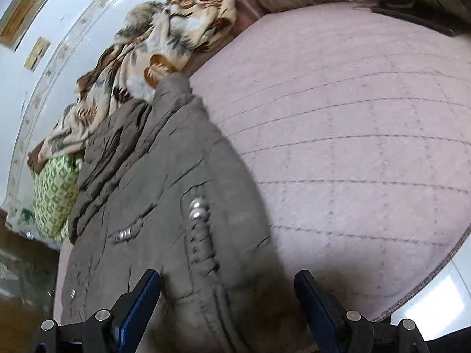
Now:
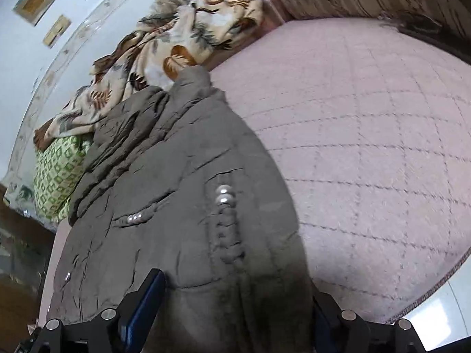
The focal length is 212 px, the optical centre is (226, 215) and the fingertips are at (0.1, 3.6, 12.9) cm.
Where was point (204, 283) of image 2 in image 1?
[186, 295]
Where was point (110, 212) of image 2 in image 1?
[105, 228]
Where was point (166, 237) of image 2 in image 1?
[152, 252]
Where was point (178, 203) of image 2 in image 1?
[160, 217]
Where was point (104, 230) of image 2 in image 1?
[101, 247]
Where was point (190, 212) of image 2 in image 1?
[171, 226]
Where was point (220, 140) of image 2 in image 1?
[193, 151]
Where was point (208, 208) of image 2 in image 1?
[184, 222]
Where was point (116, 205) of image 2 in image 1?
[109, 221]
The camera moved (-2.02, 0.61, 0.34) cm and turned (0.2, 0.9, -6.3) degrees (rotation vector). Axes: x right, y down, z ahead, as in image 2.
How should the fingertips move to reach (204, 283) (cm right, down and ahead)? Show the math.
Match in image 1: (186, 295)
Lens distortion: too large to triangulate
Depth ≈ 10.9 cm
Right of the camera ≈ -1.2 cm
Down from the camera ≈ 3.7 cm
Offset = (right, down, depth) − fingertips = (-1.2, 3.7, 10.9) − (0.1, 3.6, 12.9) = (-1.3, 0.1, -2.0) cm
Would the fingertips close on that exact spot? yes
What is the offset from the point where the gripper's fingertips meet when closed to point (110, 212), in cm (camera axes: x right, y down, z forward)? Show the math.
Match in image 1: (105, 228)
Lens distortion: too large to triangulate
Depth ≈ 28.3 cm
Right of the camera ≈ -17.5 cm
Down from the camera ≈ -0.5 cm
Offset = (right, down, depth) − fingertips = (-17.5, -0.5, 28.3) − (0.1, 3.6, 12.9) = (-17.6, -4.1, 15.4) cm
Would the fingertips close on that exact spot? no
